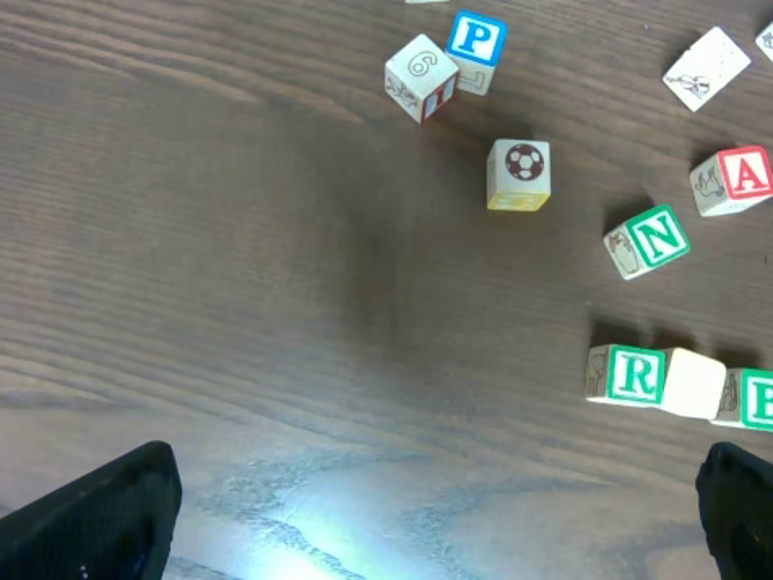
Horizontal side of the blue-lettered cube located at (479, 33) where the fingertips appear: left
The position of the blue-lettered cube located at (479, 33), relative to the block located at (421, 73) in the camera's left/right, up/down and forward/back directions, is 3.3cm right, 2.6cm up and 0.8cm forward.
